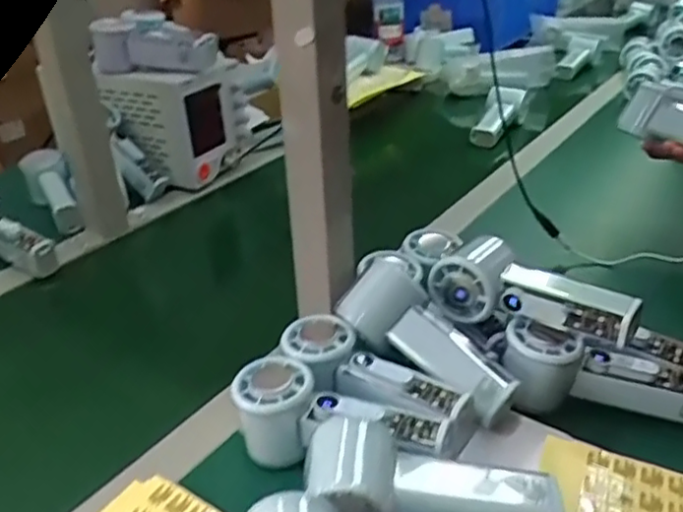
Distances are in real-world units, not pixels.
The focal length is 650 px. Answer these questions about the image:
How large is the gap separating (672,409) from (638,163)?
365 mm

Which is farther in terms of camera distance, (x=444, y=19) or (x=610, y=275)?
(x=444, y=19)

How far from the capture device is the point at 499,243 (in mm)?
534

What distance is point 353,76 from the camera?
107.0 cm

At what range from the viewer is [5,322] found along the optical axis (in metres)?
0.67

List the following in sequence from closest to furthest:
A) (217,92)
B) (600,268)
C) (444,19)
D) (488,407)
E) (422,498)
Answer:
(422,498) < (488,407) < (600,268) < (217,92) < (444,19)

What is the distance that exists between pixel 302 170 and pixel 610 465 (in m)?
0.31

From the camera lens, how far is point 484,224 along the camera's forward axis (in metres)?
0.76

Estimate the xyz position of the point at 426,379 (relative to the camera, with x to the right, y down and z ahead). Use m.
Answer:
(0.062, 0.090, 0.469)

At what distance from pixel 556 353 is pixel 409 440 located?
0.14 m

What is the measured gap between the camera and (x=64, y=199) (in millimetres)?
773

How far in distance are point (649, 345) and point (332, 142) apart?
29.6cm

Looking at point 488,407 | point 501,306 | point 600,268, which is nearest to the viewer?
point 488,407

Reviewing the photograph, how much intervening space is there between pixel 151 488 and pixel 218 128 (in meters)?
0.54

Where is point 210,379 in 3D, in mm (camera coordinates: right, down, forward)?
(-187, 176, 919)

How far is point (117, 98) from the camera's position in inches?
33.15

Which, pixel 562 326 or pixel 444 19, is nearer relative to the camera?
pixel 562 326

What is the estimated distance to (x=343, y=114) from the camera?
19.71 inches

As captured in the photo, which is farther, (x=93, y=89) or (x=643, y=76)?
(x=643, y=76)

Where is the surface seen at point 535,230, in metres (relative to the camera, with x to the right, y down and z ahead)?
(0.210, -0.027, 0.699)

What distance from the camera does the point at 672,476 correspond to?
1.401ft

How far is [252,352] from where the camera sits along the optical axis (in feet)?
3.12

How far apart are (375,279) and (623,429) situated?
225 millimetres
